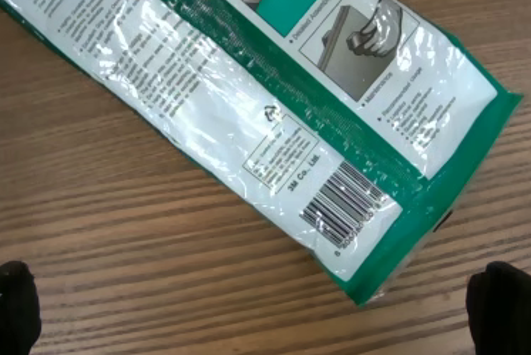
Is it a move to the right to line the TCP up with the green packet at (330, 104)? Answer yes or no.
Yes
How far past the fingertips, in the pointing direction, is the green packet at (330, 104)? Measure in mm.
134 mm
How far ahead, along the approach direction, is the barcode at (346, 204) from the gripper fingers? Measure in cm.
11.9 cm
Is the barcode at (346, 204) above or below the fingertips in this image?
Above
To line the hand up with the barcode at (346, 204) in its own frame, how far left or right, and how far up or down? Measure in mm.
44 mm to the right and 66 mm down
